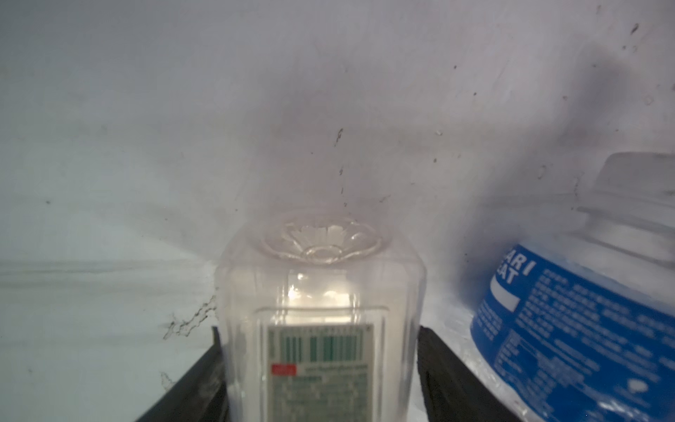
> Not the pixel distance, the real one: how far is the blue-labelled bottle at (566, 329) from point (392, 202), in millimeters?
Close to 70 millimeters.
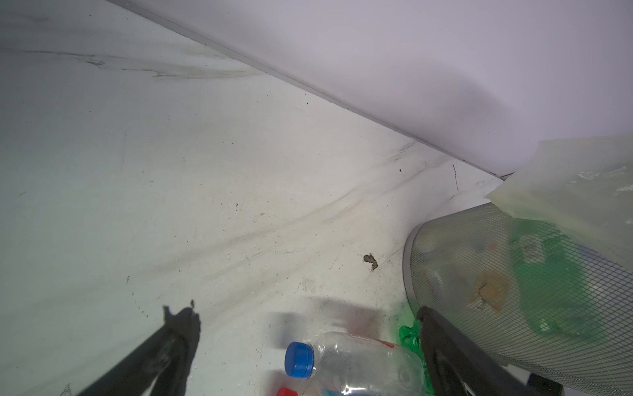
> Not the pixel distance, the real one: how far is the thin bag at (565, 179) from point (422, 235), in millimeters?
Close to 205 millimeters.
